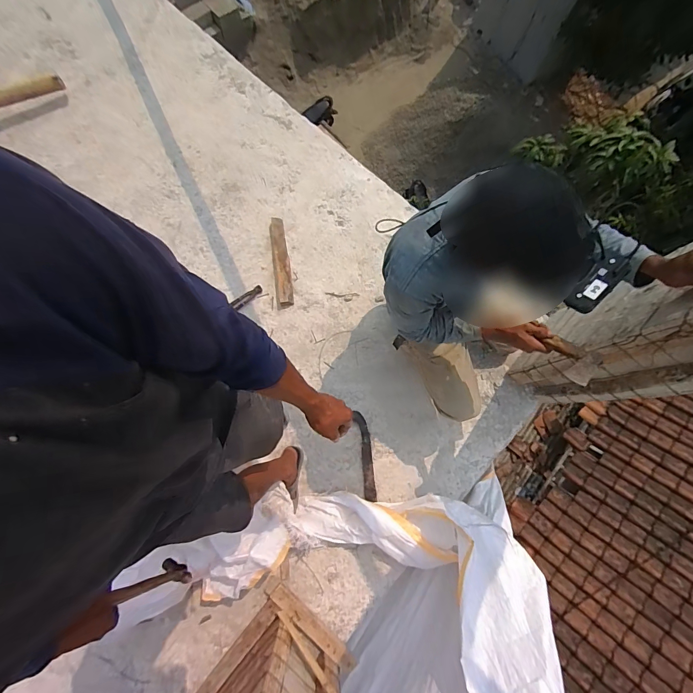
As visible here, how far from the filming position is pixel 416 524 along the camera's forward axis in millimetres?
1298

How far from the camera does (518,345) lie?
93.2cm

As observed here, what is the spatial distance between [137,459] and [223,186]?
67.94 inches

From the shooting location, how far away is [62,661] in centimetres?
128.4

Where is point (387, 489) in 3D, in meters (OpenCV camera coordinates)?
(0.158, 0.551, 1.394)

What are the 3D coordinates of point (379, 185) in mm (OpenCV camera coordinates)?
(155, -765, 1721)

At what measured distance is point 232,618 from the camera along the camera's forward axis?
1301 millimetres

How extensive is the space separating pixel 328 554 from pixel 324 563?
35 mm

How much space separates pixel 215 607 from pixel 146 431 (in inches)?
56.75

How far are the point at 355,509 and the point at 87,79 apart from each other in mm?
2519

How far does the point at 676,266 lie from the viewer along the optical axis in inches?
28.36

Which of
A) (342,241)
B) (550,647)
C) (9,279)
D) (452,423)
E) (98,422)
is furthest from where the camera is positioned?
(342,241)

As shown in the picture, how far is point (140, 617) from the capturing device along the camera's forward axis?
1104 mm

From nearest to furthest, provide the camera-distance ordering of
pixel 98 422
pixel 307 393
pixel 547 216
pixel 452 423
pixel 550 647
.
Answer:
pixel 98 422 < pixel 307 393 < pixel 547 216 < pixel 550 647 < pixel 452 423

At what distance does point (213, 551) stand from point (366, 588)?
22.73 inches

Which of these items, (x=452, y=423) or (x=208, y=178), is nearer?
(x=452, y=423)

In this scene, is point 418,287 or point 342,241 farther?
point 342,241

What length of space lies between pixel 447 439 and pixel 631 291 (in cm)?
78.8

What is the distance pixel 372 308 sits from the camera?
154.8 cm

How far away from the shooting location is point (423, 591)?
4.549 feet

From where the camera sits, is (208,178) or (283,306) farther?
(208,178)

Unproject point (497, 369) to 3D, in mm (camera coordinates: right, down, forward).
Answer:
(634, 98, 1516)

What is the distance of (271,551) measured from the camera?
3.567ft
